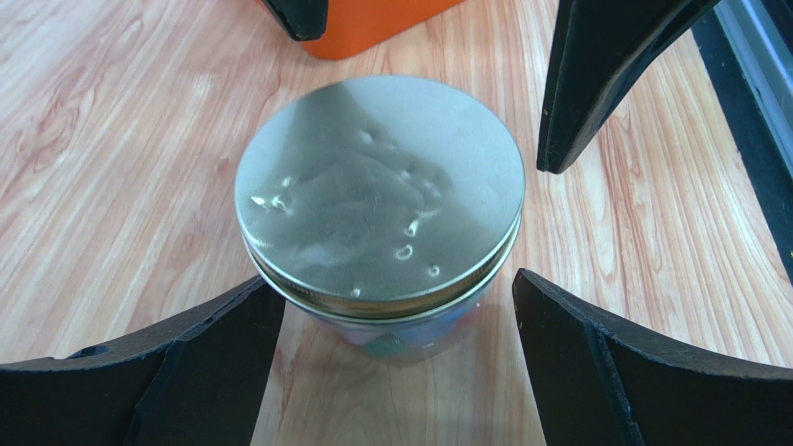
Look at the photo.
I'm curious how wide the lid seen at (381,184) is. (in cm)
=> approx. 7.6 centimeters
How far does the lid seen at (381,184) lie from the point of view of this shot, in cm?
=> approx. 10.6 centimeters
